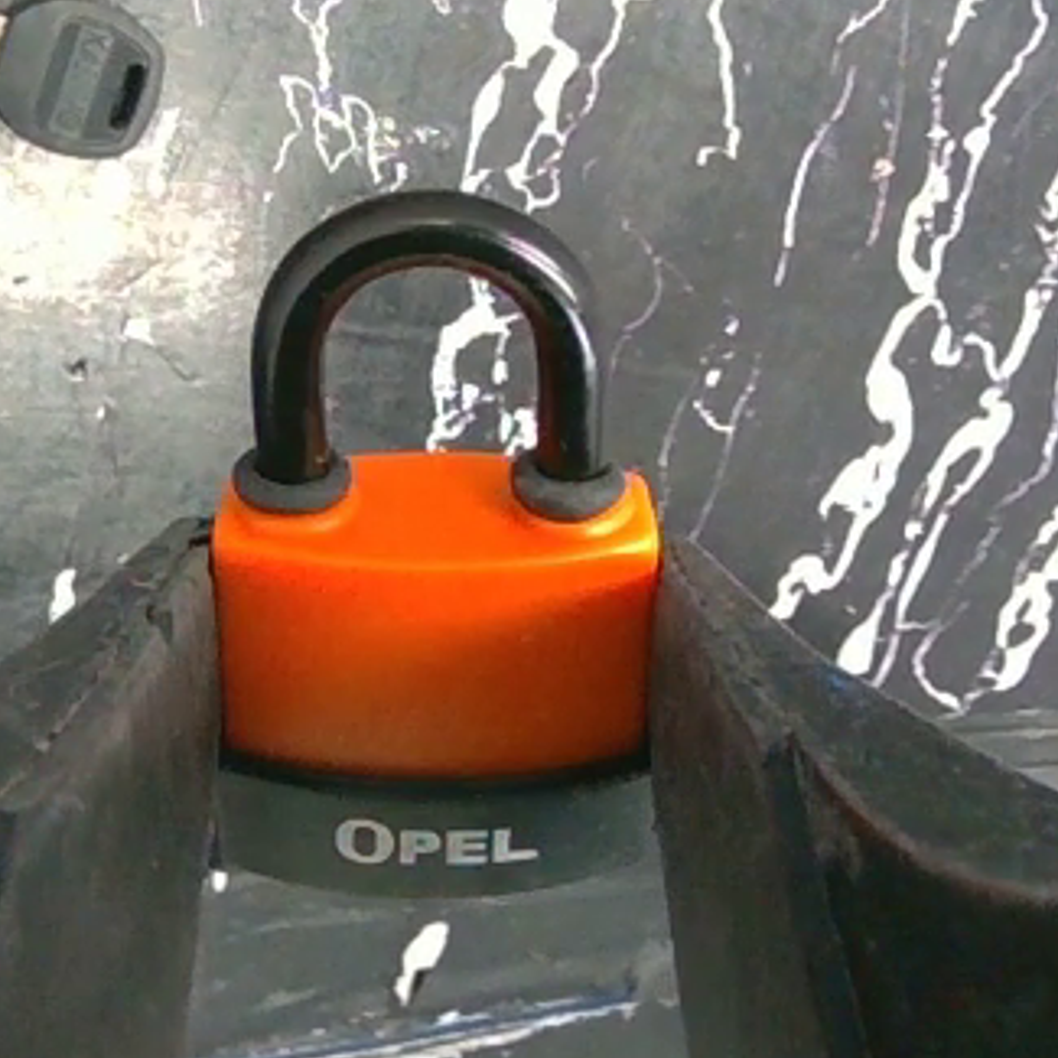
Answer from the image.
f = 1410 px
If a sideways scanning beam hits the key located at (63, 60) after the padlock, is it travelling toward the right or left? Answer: left
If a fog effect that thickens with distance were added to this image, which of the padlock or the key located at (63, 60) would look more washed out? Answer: the key
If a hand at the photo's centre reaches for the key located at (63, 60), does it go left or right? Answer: left
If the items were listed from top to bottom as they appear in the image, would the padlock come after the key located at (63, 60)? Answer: yes
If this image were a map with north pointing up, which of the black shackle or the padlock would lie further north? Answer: the black shackle
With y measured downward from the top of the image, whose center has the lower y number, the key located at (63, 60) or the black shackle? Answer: the key
